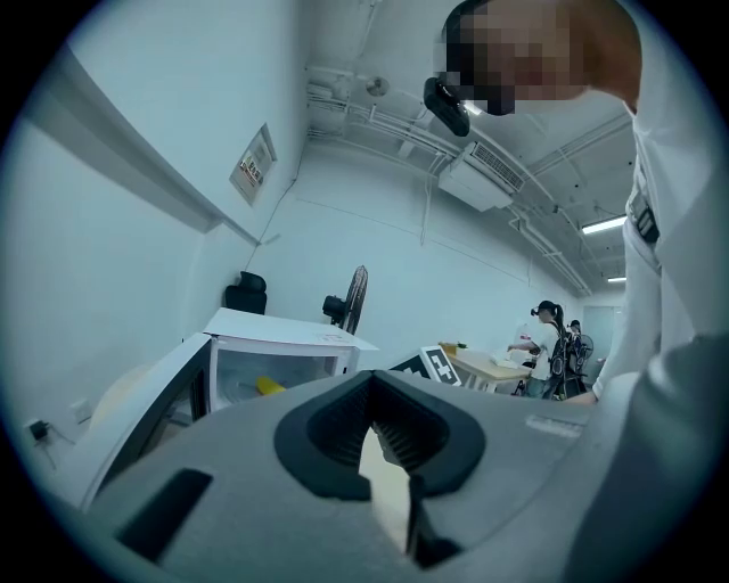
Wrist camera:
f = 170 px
Where along the depth axis is the corn @ <269, 386>, counting from the camera in m? Round it. Format: JSON
Answer: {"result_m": 0.4}
Estimate how far from the lens the surface at <246, 353> is. Use m. Round it. Format: JSON
Answer: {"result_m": 0.5}
how far away is the corn @ <269, 386> from the surface at <317, 281>
Use m. Round it. Format: JSON
Answer: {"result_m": 1.5}
From where the camera stands, is the surface at <342, 366> or the surface at <486, 331> closer? Format: JSON
Answer: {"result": "surface at <342, 366>"}
